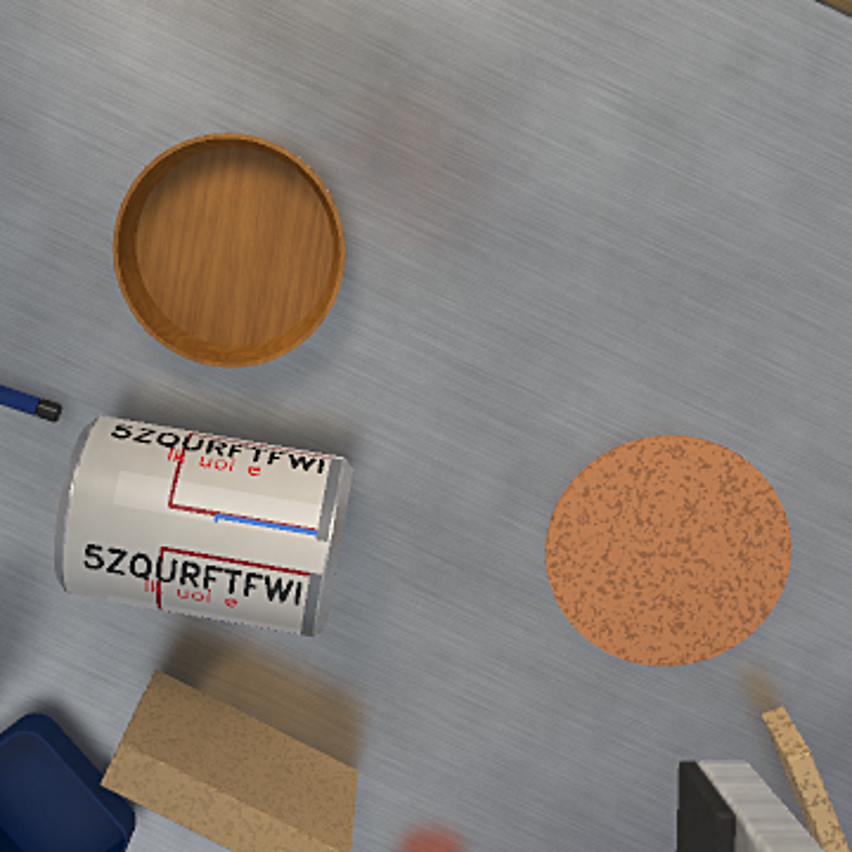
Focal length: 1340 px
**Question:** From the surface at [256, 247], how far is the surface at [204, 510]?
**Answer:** about 4.5 in

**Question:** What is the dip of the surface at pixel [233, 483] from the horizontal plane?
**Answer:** about 48 deg

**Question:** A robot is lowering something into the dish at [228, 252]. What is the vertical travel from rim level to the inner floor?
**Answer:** about 0.7 in

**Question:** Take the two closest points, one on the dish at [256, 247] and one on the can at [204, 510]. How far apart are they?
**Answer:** about 1.1 in

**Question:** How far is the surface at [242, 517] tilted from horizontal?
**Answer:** about 28 deg

